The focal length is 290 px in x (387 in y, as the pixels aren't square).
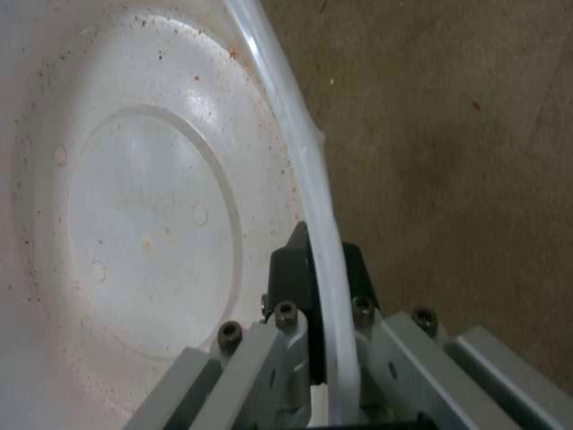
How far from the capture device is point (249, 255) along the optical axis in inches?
7.25

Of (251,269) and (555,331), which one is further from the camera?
(555,331)

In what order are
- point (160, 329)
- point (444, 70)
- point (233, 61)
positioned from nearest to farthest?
1. point (233, 61)
2. point (160, 329)
3. point (444, 70)

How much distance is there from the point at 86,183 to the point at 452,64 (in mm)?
612

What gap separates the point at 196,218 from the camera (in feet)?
0.615

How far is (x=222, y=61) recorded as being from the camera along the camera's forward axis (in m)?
0.163

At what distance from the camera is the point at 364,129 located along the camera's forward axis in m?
0.636

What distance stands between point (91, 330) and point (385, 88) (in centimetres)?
58.6

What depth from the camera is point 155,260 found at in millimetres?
199

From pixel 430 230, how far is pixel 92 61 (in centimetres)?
63.2

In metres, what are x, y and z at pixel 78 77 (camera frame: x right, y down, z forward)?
(-0.134, -0.066, 0.185)

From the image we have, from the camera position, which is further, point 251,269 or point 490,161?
point 490,161

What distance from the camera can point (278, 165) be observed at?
6.58 inches

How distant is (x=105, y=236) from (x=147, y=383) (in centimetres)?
8.4

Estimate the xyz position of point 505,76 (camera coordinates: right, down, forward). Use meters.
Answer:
(0.401, -0.190, 0.532)

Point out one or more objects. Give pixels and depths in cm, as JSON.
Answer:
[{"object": "white container", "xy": [149, 226], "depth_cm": 19.5}]

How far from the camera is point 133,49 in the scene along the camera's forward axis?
0.173 meters

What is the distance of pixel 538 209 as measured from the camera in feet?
1.824
